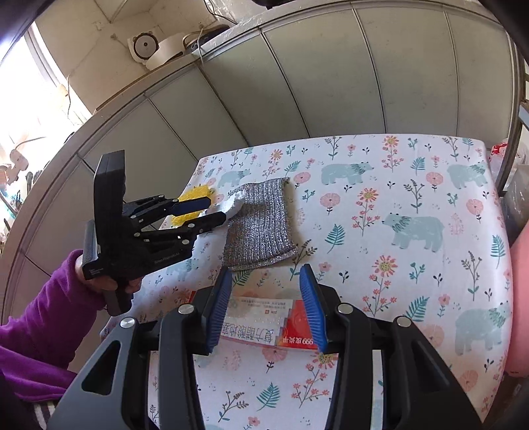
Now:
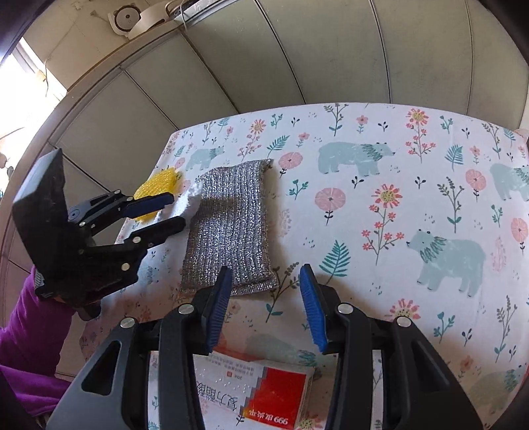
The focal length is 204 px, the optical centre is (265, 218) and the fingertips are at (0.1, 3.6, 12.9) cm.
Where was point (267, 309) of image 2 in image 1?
[291, 272]
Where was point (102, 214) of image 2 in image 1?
[149, 211]
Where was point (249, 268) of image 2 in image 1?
[278, 243]
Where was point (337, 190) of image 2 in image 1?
[334, 194]
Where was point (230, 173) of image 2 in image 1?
[259, 187]
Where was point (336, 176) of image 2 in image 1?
[334, 185]
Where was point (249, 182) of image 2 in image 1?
[274, 191]
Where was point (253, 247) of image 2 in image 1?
[279, 231]
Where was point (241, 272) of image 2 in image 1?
[272, 248]
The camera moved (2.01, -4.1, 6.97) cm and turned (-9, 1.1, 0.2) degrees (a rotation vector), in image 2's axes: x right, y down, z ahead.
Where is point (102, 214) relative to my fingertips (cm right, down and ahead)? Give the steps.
Match in image 1: (149, 211)
Lens distortion: too large to triangulate
Depth ≈ 16.1 cm
Right of the camera ≈ -16.8 cm
Down from the camera ≈ -0.4 cm
From the fingertips = (right, down, depth) - fingertips = (-16.8, -0.4, 16.1) - (0.1, 3.6, 12.9) = (-16.9, -4.0, 3.2) cm
Between the fingers? no
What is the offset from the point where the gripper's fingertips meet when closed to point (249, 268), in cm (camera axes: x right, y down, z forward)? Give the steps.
Match in image 1: (278, 243)
Lens distortion: small
Without the rotation = (278, 243) rotated by (9, -1.1, -0.2) degrees = (274, 211)
Parallax in y = 211 - 268 = -57 px
Pixels from centre = 211 - 218 = -7 px
Depth = (focal length · move down - pixels from centre · move ahead) / parallax = (204 · (-4.1) - (-7) · 6.97) / (-57) = (-836.4 - (-48.79)) / (-57) = -787.61 / (-57) = 13.8 cm
Right of the camera = (x - centre x) · depth / focal length = (249 - 265) · 13.8 / 204 = -1.1 cm
Down from the camera = (y - centre y) · depth / focal length = (268 - 218) · 13.8 / 204 = 3.4 cm
From the fingertips = (right, down, depth) - fingertips = (-1.1, 3.4, 13.8) - (0.1, 3.6, 12.9) = (-1.2, -0.2, 0.9) cm
Between the fingers? maybe
